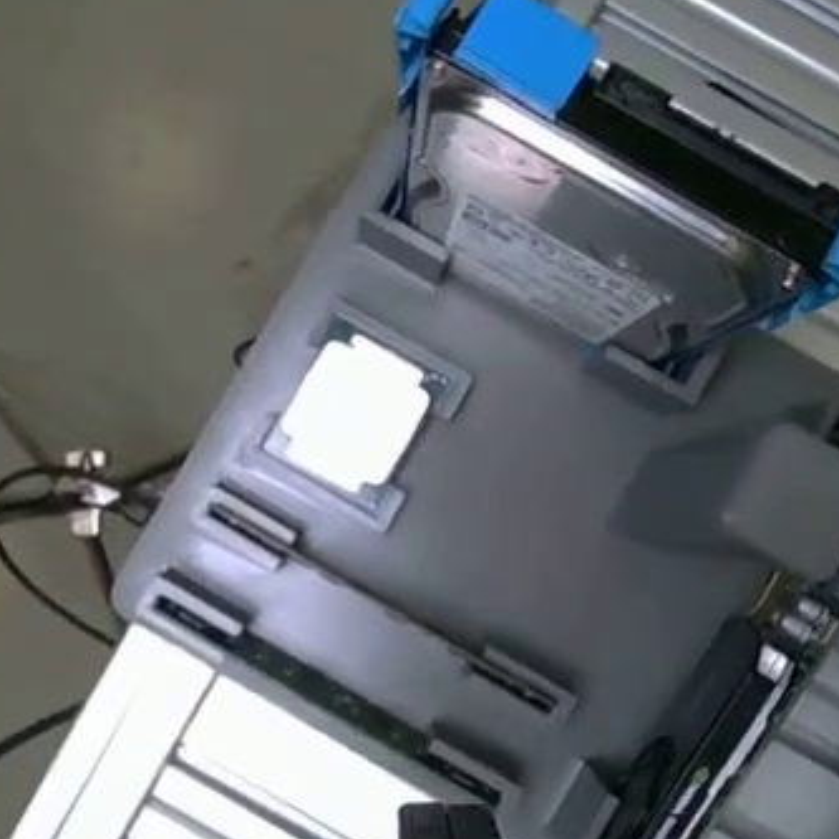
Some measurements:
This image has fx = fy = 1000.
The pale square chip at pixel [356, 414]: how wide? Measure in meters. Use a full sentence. A grasp on the pale square chip at pixel [356, 414] requires a jaw opening of about 0.04 m.
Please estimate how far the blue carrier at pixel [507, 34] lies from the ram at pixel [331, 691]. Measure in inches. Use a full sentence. Taking depth into account, the blue carrier at pixel [507, 34] and the ram at pixel [331, 691] are 9 in apart.
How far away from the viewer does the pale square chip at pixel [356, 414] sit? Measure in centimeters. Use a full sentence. Seen from the camera, the pale square chip at pixel [356, 414] lies at a depth of 35 cm.
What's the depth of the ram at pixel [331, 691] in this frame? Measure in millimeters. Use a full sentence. The ram at pixel [331, 691] lies at roughly 348 mm from the camera.
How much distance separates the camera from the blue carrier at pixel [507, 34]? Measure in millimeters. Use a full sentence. The camera is separated from the blue carrier at pixel [507, 34] by 210 mm.
